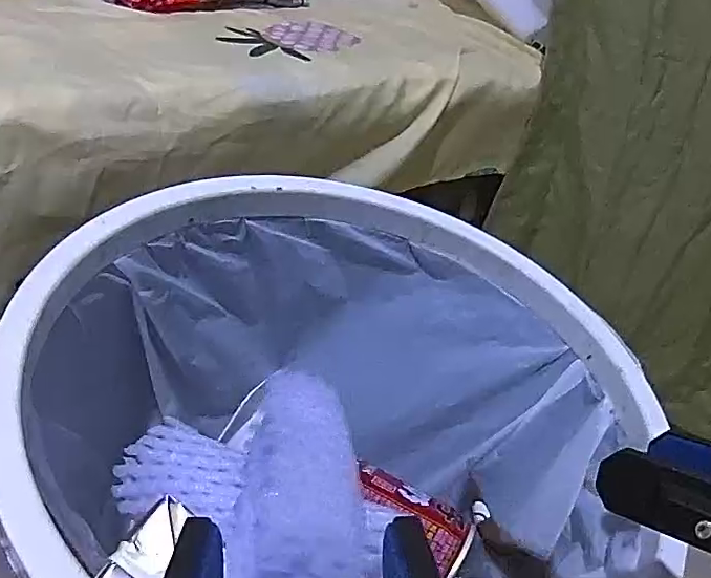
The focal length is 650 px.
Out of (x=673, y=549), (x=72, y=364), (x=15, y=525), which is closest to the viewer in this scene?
(x=15, y=525)

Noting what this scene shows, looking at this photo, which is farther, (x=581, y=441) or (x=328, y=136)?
(x=328, y=136)

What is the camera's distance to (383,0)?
3.216ft

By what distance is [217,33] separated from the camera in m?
0.666

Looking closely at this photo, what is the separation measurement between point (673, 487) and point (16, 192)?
47.8cm

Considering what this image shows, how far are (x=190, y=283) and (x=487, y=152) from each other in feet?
2.153

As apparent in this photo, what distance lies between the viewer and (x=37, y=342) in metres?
0.182

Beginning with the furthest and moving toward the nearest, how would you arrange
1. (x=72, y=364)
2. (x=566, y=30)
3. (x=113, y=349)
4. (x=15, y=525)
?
(x=566, y=30), (x=113, y=349), (x=72, y=364), (x=15, y=525)

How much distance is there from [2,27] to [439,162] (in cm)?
54.9

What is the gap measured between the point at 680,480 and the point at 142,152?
47.6cm

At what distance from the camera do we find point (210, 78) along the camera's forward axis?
56.8 cm

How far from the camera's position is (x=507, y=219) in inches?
38.41

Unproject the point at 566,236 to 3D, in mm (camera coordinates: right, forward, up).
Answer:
(322, 948, 85)

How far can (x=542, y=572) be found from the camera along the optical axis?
23.4 cm

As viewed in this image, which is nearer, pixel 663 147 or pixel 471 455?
pixel 471 455

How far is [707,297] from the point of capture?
85.2 centimetres

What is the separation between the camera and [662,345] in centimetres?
91.0

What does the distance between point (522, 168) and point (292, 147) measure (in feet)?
1.418

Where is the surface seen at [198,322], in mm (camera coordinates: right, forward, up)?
(-71, 287, -15)

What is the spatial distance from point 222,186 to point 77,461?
128mm

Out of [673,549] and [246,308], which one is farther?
[246,308]

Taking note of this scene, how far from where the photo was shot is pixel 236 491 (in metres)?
0.202

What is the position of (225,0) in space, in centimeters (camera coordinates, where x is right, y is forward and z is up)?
(-15.6, 74.8, 36.9)
